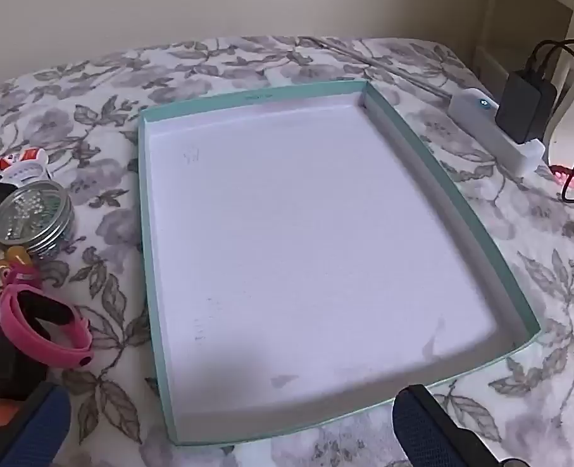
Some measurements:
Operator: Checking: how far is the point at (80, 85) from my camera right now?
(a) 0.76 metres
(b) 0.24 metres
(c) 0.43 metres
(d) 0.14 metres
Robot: c
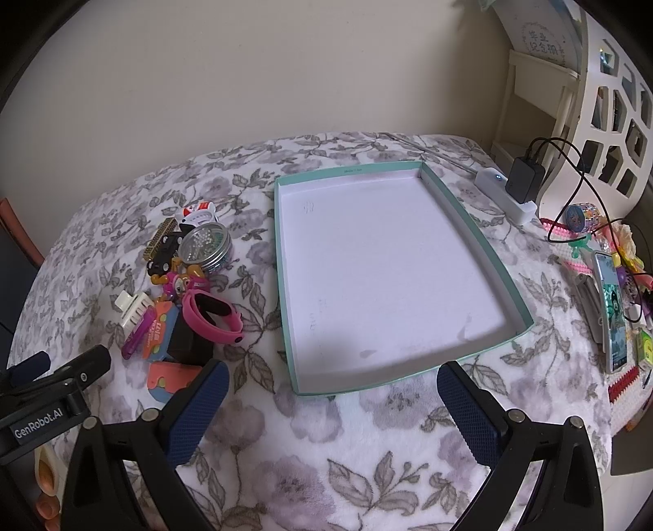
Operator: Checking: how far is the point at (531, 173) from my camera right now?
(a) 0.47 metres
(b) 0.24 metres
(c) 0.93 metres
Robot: b
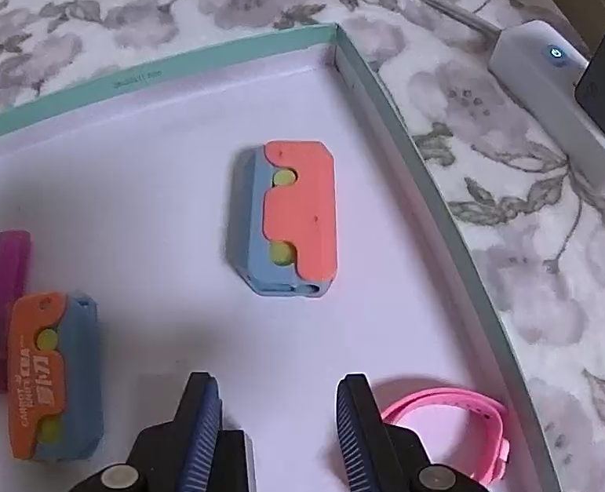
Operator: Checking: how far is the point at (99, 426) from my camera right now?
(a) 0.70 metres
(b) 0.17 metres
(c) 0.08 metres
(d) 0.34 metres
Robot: b
